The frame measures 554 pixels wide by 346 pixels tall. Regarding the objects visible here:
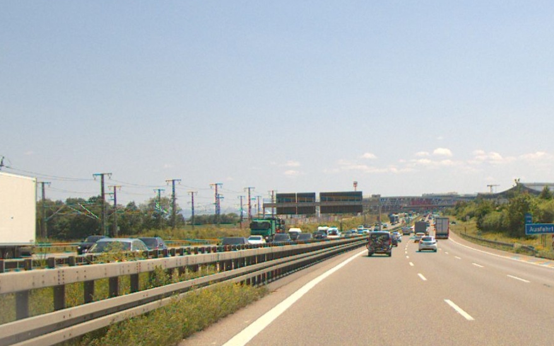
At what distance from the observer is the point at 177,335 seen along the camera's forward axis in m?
14.3

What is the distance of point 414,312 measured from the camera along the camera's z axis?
2073 cm

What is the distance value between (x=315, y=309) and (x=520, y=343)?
7315 millimetres

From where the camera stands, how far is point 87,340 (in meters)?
11.5

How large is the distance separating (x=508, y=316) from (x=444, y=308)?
2.32 metres

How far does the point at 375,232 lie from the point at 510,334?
58.8 meters

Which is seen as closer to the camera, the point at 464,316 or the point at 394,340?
the point at 394,340

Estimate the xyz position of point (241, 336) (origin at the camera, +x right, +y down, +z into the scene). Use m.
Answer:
(-0.55, 2.40, 15.77)

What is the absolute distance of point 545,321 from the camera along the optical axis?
18.9 m

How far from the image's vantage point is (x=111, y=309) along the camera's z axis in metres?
13.1

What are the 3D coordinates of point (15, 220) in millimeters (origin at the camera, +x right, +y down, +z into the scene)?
(-11306, 2022, 45762)

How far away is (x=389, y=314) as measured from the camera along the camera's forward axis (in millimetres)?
20292

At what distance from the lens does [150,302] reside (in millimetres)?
15326

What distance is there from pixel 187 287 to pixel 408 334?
4.20m

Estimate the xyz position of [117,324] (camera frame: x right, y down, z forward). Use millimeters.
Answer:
(-1944, 1776, 12706)

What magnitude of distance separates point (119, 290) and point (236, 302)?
621cm

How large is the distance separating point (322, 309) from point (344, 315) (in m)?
1.90

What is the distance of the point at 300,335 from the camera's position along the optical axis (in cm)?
1598

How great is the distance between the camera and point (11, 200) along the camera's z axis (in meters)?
45.2
